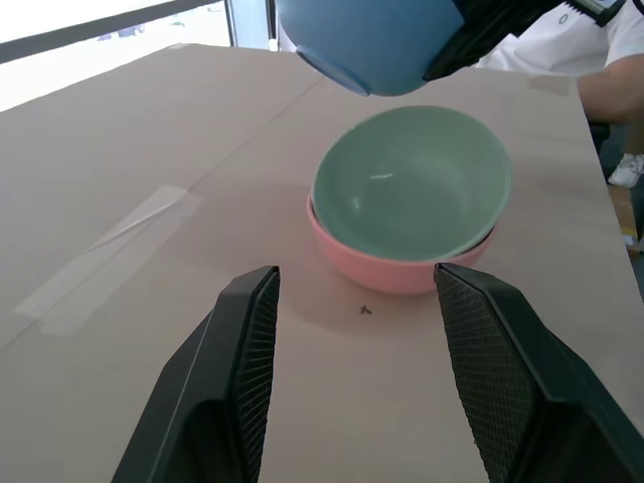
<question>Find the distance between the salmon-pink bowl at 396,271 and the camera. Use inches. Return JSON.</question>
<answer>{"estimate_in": 9.5}</answer>
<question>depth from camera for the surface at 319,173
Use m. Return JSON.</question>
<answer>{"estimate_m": 0.294}</answer>
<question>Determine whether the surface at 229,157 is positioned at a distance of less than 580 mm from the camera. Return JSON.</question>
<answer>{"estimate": true}</answer>
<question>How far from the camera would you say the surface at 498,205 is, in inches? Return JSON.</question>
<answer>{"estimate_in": 9.9}</answer>
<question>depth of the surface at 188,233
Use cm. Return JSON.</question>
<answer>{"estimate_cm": 34.4}</answer>
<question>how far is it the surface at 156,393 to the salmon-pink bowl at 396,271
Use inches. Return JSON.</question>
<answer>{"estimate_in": 7.6}</answer>
